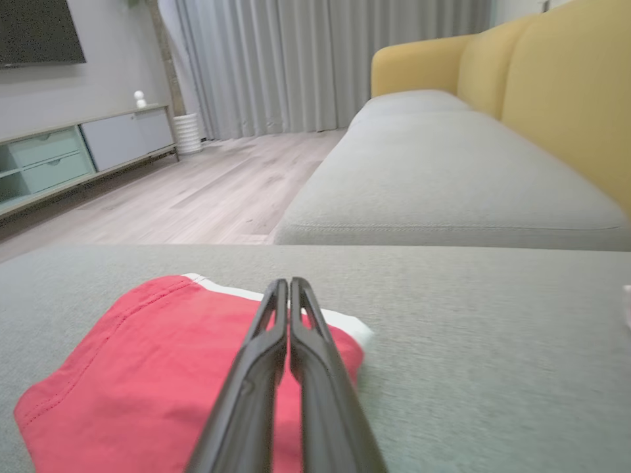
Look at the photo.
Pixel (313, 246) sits 0.415 m from the camera.
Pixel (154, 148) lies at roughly 2.602 m from the camera.
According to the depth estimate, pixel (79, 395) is 0.154 m from the camera.
